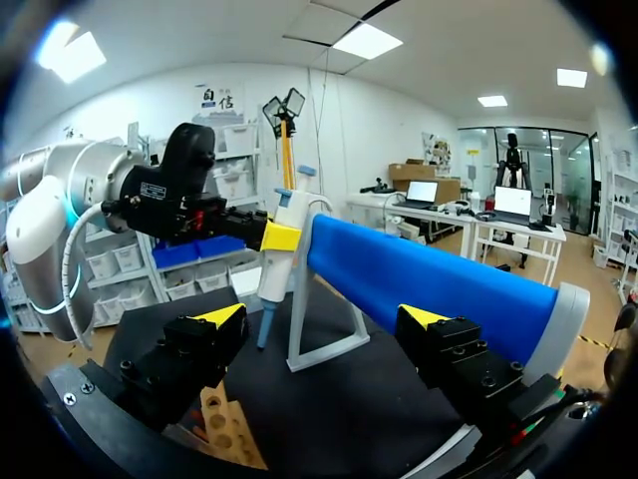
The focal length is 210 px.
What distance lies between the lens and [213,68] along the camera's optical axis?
1617mm

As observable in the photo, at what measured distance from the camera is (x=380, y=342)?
0.367m

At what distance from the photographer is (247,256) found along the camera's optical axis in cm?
219.0

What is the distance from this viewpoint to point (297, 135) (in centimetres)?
232.0

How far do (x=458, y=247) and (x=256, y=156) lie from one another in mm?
2866

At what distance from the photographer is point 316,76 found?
227.7cm

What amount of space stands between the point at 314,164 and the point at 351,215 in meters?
0.819

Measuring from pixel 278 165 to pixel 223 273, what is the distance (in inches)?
52.10

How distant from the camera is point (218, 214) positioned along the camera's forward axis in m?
0.167

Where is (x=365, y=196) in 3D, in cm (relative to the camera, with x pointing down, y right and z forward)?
(-42.2, 47.5, 233.0)

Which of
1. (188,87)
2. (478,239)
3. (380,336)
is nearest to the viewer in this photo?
(380,336)

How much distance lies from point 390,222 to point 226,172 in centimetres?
220.0

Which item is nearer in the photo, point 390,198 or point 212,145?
point 212,145

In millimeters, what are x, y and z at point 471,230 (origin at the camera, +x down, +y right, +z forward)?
(-26, 1149, 1348)

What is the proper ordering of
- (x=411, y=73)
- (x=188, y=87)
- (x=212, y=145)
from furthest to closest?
1. (x=411, y=73)
2. (x=188, y=87)
3. (x=212, y=145)

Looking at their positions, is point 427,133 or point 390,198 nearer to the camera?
point 390,198

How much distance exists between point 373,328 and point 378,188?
211.5cm

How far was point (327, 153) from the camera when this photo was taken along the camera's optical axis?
2.573 meters

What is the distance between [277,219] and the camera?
0.670 feet

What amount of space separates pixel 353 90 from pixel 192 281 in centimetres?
319.3

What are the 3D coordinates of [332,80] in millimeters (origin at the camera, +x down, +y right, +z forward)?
(-2160, 128, 2406)

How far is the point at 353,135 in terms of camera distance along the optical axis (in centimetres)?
273.2

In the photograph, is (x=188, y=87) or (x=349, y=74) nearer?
(x=188, y=87)
